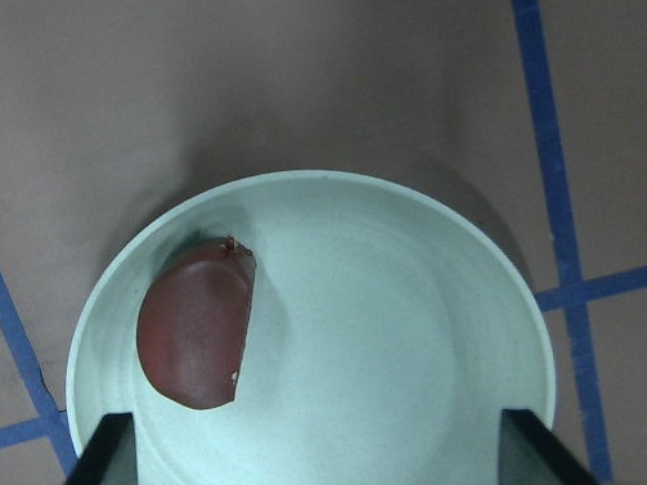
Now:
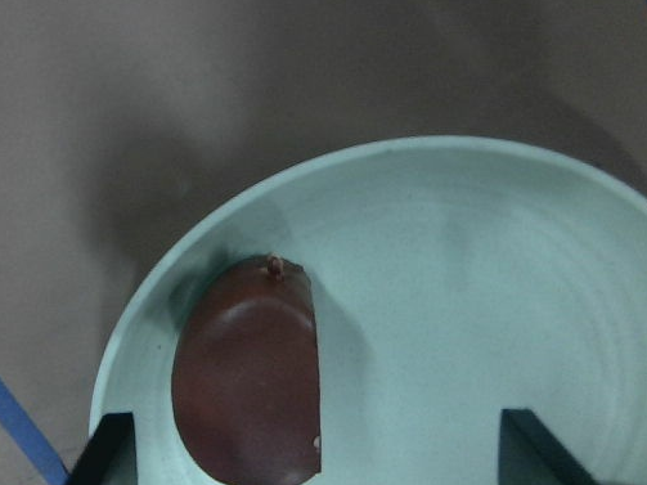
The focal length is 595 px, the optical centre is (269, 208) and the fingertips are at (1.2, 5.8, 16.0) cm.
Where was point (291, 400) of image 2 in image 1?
[222, 340]
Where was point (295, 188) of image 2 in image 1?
[255, 192]
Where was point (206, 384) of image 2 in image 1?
[163, 319]
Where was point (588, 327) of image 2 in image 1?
[457, 343]
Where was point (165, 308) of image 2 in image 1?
[146, 262]
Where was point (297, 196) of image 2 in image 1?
[257, 198]
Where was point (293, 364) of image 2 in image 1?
[228, 314]
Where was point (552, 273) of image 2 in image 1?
[435, 295]
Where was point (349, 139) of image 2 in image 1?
[302, 164]
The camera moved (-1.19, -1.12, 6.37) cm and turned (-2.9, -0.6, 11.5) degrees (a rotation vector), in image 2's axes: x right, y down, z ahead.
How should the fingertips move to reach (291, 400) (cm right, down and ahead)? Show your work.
In image 1: (222, 340)
Lens distortion: small
Corrected for the turn = (222, 340) rotated by (2.9, 0.6, -11.5) degrees = (253, 315)
Shift in y = 315 − 400 = -85 px
Pixels from centre = 315 − 208 = 107 px
Depth = (focal length × move down − pixels from centre × move ahead) ÷ shift = (595 × (-1.12) − 107 × 6.37) ÷ (-85) = (-666.4 − 681.59) ÷ (-85) = -1347.99 ÷ (-85) = 15.9 cm
Right of the camera = (x − centre x) × depth ÷ focal length = (291 − 269) × 15.9 ÷ 595 = 0.6 cm
Down from the camera = (y − centre y) × depth ÷ focal length = (400 − 208) × 15.9 ÷ 595 = 5.1 cm
Offset = (right, down, depth) − fingertips = (0.6, 5.1, 15.9) − (1.2, 5.8, 16.0) = (-0.6, -0.7, -0.1) cm
Between the fingers? yes
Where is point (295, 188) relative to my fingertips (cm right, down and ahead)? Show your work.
In image 1: (255, 192)
Lens distortion: small
Corrected for the turn = (255, 192) rotated by (2.9, 0.6, -11.5) degrees = (255, 165)
Shift in x = 255 − 295 = -40 px
Pixels from centre = 255 − 269 = -14 px
Depth = (focal length × move right − pixels from centre × move ahead) ÷ shift = (595 × (-1.19) − (-14) × 6.37) ÷ (-40) = (-708.05 − (-89.18)) ÷ (-40) = -618.87 ÷ (-40) = 15.5 cm
Right of the camera = (x − centre x) × depth ÷ focal length = (295 − 269) × 15.5 ÷ 595 = 0.7 cm
Down from the camera = (y − centre y) × depth ÷ focal length = (188 − 208) × 15.5 ÷ 595 = -0.5 cm
Offset = (right, down, depth) − fingertips = (0.7, -0.5, 15.5) − (1.2, 5.8, 16.0) = (-0.5, -6.3, -0.5) cm
Between the fingers? no
